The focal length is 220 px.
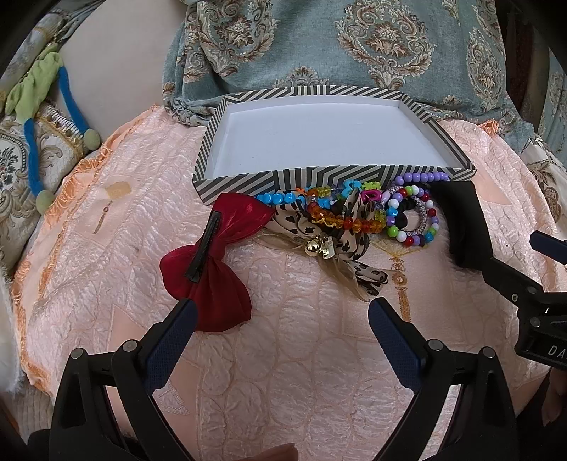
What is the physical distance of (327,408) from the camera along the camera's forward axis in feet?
0.341

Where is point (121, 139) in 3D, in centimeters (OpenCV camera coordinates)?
(-36.6, -22.3, 35.3)

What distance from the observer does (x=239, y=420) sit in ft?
0.333

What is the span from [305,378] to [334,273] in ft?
0.263

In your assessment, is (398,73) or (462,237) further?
(398,73)

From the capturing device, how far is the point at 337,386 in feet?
0.369

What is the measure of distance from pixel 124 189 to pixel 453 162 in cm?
47.9

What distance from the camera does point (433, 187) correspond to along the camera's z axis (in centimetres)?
19.6

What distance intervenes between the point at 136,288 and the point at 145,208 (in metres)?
0.083

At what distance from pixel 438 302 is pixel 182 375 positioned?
0.202m

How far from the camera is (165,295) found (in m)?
0.154

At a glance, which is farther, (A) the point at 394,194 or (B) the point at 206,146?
(B) the point at 206,146

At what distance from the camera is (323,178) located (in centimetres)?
19.5

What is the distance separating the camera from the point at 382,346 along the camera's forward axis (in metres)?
0.087

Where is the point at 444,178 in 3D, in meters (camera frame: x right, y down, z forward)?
(0.174, -0.064, 0.183)

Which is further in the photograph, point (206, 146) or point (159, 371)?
point (206, 146)

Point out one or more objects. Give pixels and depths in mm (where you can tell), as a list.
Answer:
- gold bell (312, 248): 158 mm
- blue-grey patterned cushion (318, 46)
- red bow clip (213, 259): 151 mm
- multicoloured bead bracelet (412, 220)
- striped box (284, 179): 195 mm

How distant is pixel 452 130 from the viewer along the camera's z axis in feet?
0.935
